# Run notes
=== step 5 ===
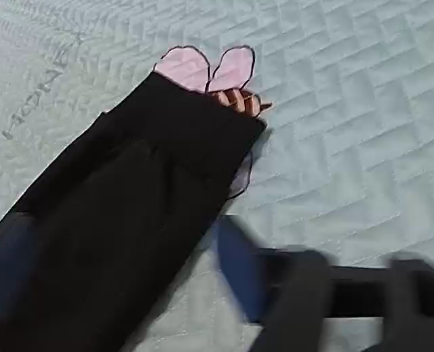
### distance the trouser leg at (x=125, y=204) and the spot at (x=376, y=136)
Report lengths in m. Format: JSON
{"answer_m": 0.14}

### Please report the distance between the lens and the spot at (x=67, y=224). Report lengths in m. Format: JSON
{"answer_m": 0.29}

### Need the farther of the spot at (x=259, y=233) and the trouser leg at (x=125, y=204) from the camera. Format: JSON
{"answer": "trouser leg at (x=125, y=204)"}

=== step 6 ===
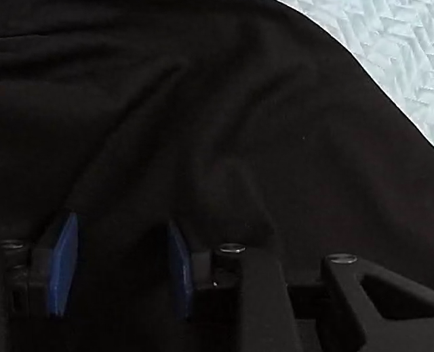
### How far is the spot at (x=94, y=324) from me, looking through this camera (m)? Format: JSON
{"answer_m": 0.13}

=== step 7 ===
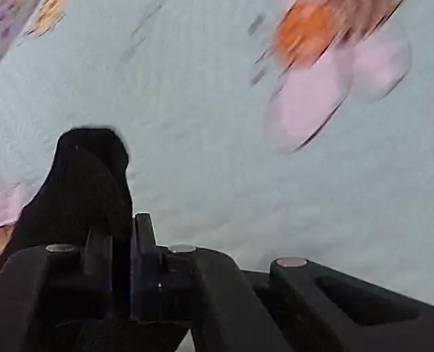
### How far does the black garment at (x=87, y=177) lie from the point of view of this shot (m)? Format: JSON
{"answer_m": 0.14}

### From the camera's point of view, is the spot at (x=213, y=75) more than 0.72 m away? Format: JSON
{"answer": false}

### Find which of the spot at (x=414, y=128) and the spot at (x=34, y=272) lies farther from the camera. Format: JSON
{"answer": "spot at (x=414, y=128)"}

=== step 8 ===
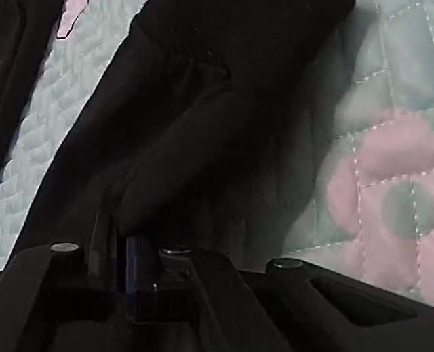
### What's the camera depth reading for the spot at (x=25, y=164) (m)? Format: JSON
{"answer_m": 0.33}

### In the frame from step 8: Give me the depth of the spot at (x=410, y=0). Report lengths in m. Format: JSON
{"answer_m": 0.14}

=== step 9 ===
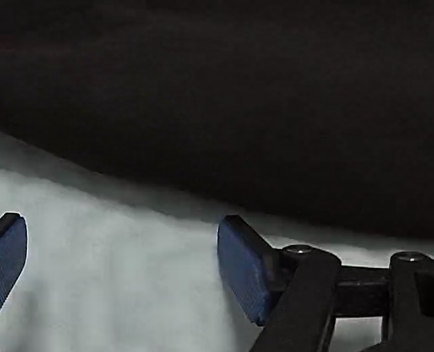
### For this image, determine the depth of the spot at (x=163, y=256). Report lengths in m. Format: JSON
{"answer_m": 0.17}

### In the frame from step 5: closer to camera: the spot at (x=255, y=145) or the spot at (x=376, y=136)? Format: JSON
{"answer": "spot at (x=376, y=136)"}

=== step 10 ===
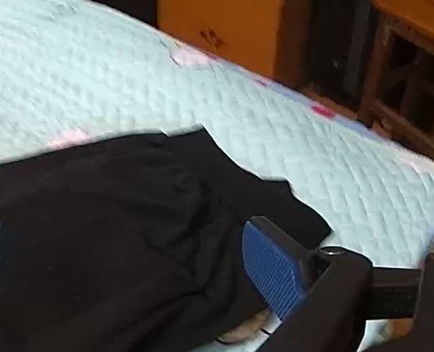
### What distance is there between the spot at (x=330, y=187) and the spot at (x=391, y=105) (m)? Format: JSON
{"answer_m": 0.88}

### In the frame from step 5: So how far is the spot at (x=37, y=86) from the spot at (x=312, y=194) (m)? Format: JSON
{"answer_m": 0.33}

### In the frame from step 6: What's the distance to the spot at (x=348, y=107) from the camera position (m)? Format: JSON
{"answer_m": 0.19}

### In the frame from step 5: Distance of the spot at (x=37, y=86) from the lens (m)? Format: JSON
{"answer_m": 0.46}

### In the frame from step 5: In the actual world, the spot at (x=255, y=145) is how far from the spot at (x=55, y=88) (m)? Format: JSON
{"answer_m": 0.25}

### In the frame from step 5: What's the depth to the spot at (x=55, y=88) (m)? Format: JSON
{"answer_m": 0.44}

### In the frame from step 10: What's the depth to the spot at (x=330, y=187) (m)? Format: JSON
{"answer_m": 0.46}

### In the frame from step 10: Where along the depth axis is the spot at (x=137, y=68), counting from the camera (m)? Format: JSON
{"answer_m": 0.58}

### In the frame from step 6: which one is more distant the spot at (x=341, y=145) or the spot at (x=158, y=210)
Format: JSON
{"answer": "spot at (x=341, y=145)"}

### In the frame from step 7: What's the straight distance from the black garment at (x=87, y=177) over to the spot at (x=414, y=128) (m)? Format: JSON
{"answer_m": 0.15}

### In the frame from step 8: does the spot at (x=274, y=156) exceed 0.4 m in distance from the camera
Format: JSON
{"answer": false}

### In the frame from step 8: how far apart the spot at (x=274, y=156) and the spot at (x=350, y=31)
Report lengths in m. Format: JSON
{"answer_m": 0.05}

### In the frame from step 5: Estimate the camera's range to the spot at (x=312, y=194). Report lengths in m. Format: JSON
{"answer_m": 0.24}

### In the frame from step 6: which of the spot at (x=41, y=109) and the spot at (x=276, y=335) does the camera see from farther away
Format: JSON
{"answer": "spot at (x=41, y=109)"}

